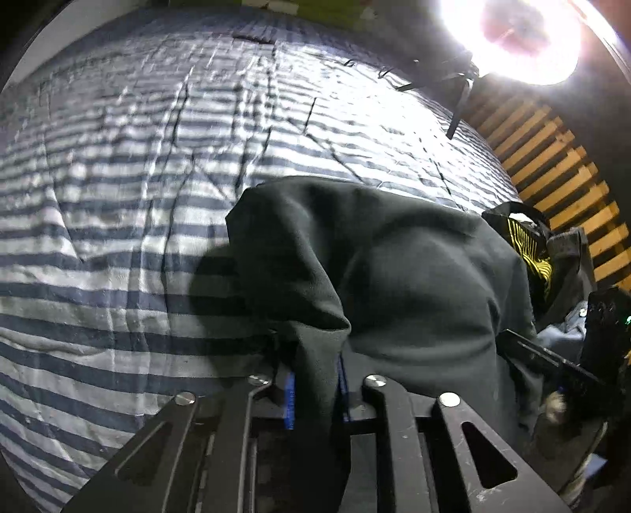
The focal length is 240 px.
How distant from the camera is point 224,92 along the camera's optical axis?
0.195 metres

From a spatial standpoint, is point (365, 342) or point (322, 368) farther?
point (365, 342)

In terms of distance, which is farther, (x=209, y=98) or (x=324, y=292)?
(x=209, y=98)

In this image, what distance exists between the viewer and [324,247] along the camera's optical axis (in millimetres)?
134

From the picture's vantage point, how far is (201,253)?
0.131m

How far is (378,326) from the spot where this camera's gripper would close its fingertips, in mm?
38

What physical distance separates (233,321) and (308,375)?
5.7 cm

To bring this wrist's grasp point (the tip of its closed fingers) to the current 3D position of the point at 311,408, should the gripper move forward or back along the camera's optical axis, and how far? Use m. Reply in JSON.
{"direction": "back", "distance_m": 0.047}

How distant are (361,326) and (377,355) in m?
0.019

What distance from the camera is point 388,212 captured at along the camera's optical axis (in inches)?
5.76

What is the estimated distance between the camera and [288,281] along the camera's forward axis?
10.9 centimetres

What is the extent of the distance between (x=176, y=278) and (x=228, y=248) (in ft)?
0.121

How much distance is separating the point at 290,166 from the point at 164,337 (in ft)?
0.500

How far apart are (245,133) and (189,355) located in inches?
7.00

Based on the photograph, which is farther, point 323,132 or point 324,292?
point 323,132

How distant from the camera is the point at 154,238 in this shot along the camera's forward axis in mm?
123

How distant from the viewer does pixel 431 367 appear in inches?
5.13

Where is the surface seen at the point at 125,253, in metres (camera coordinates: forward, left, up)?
(0.112, 0.113, 0.008)

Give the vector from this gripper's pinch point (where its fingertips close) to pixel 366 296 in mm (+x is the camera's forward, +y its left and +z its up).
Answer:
(7, -31, 17)

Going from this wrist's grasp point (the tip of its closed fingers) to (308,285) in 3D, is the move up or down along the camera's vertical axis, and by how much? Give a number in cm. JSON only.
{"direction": "up", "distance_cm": 2.6}

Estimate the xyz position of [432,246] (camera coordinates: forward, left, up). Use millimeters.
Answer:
(157, -83, 14)

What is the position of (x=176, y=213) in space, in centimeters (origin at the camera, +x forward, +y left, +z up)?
(13.3, 8.8, 3.4)

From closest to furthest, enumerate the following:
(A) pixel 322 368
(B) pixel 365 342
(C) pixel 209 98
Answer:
(A) pixel 322 368
(B) pixel 365 342
(C) pixel 209 98

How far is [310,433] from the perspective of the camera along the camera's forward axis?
81 millimetres

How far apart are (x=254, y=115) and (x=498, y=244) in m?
0.270

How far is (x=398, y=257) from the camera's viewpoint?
0.481 ft

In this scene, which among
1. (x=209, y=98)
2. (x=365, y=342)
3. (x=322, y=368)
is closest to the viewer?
(x=322, y=368)
